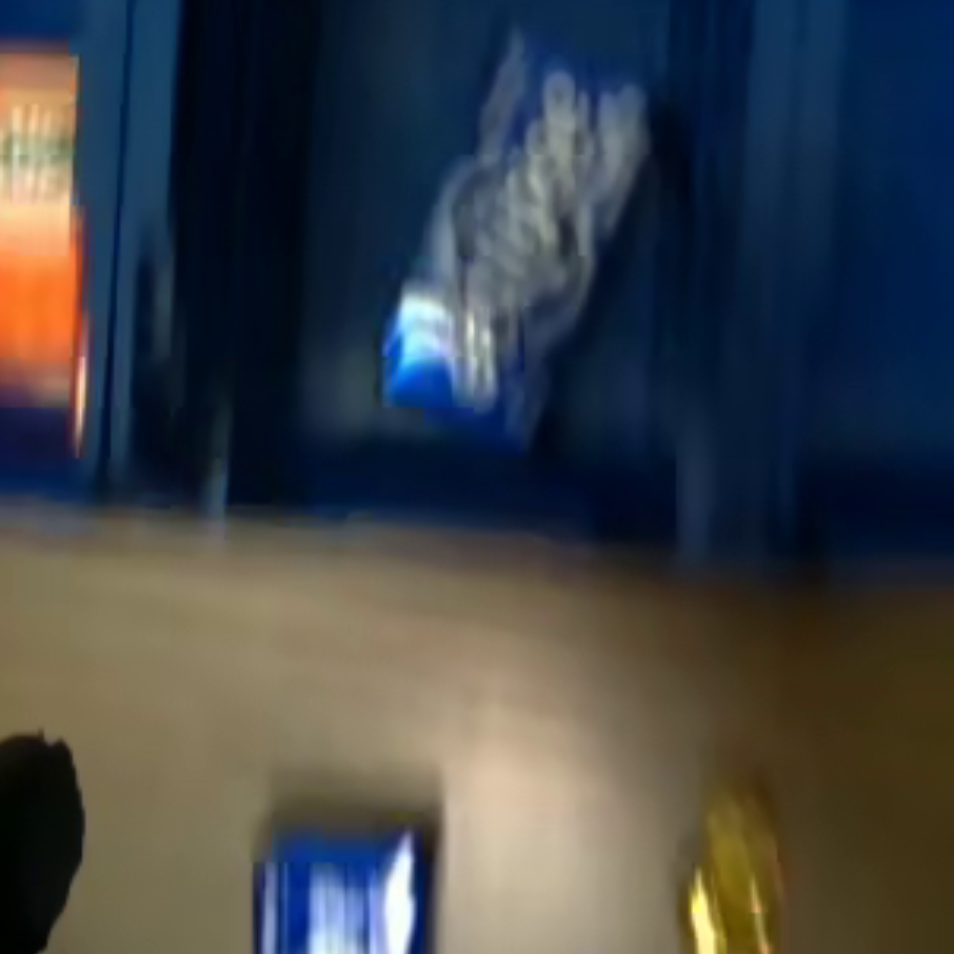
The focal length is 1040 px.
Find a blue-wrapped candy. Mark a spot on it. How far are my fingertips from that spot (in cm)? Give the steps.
Where the fingertips would meet: at (572, 747), depth ≈ 9.9 cm
Blue-wrapped candy: at (510, 229), depth ≈ 21.0 cm
Ahead = object depth − fingertip depth = 21.0 − 9.9 = 11.1 cm
Right of the fingertips ≈ -1.2 cm
Down from the fingertips ≈ -7.1 cm
Straight-line distance = √(ahead² + right² + down²) = √(11.1² + (-1.2)² + (-7.1)²) = 13.2 cm
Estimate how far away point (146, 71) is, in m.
0.154
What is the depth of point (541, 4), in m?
0.232
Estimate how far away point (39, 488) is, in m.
0.199
